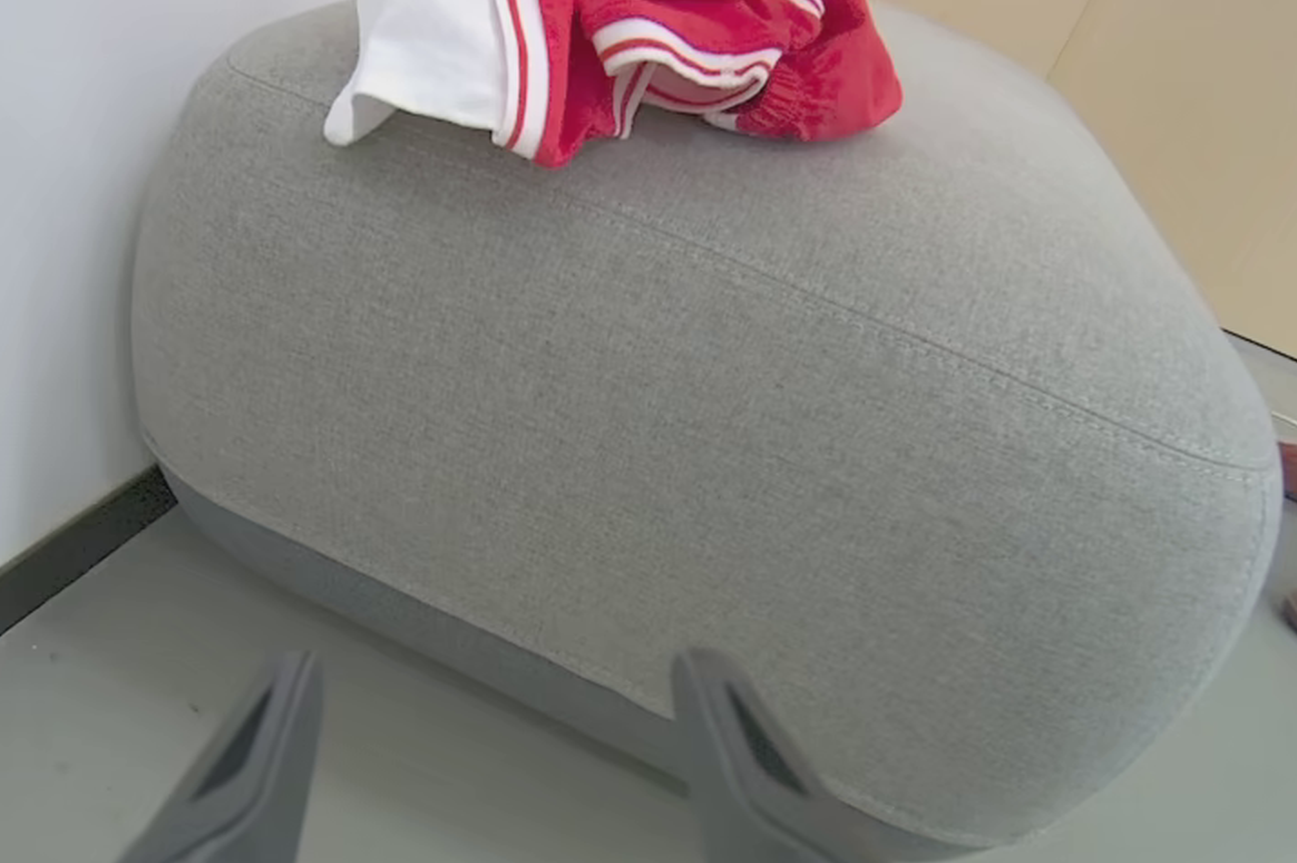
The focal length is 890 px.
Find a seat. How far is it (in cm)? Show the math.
Pixel: (733, 450)
Opposite edges: (187, 104), (1250, 613)
Apparent span = sqrt((1250 - 187)**2 + (613 - 104)**2) = 1179 px
Real span ~ 51.6 cm
Distance = focal length * real span / apparent span = 890 * 51.6 / 1179 = 39.0 cm
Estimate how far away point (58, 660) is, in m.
0.50
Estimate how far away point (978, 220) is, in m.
0.38
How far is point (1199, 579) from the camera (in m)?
0.35
